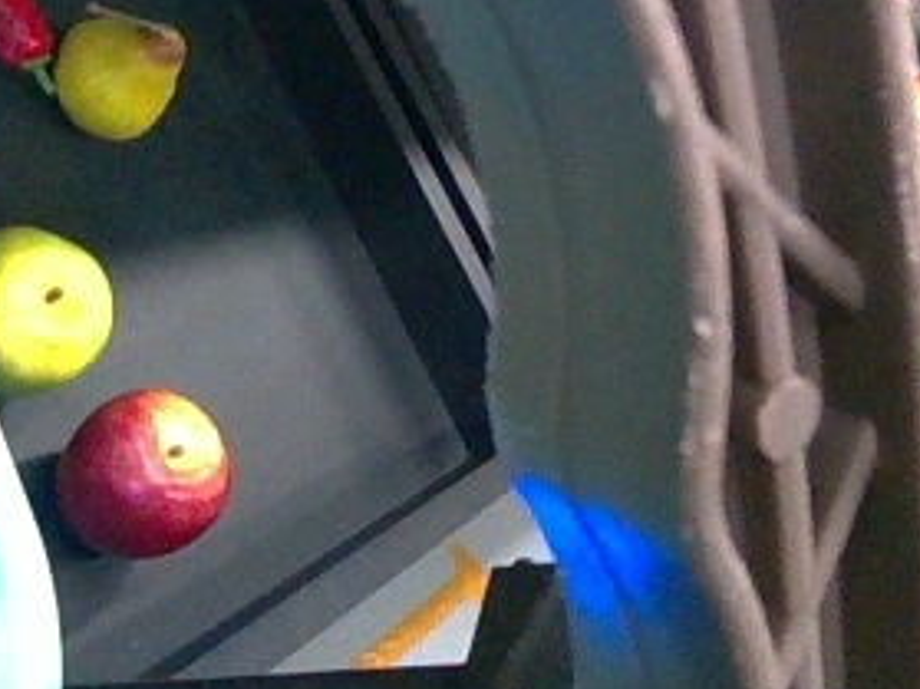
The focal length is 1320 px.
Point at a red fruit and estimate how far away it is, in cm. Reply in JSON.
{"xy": [143, 463], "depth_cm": 62.7}
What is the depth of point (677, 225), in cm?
6.1
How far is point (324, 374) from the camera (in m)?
0.857
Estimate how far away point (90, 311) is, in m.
0.629
